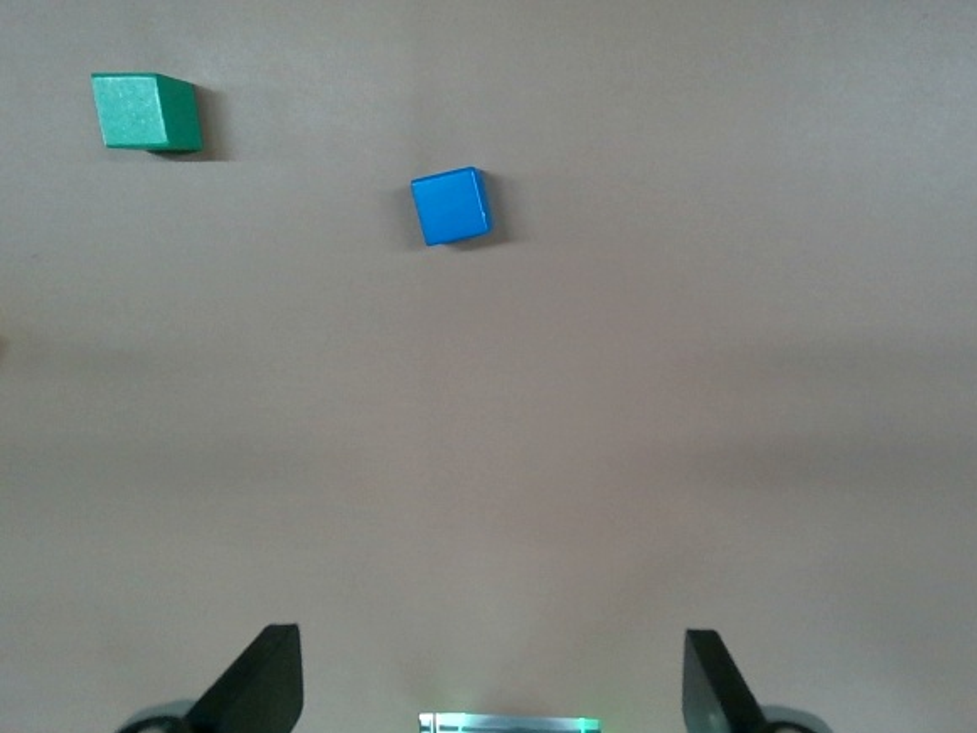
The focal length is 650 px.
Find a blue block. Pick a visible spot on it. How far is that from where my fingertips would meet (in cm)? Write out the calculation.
Where the fingertips would meet: pixel (500, 644), depth ≈ 16.4 cm
Blue block: pixel (450, 201), depth ≈ 49.0 cm
Ahead = object depth − fingertip depth = 49.0 − 16.4 = 32.6 cm
Right of the fingertips ≈ -5.9 cm
Down from the fingertips ≈ -21.5 cm
Total distance = √(ahead² + right² + down²) = √(32.6² + (-5.9)² + (-21.5)²) = 39.5 cm
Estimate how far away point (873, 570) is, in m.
0.631
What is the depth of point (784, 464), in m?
0.599
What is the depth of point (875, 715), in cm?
68.3
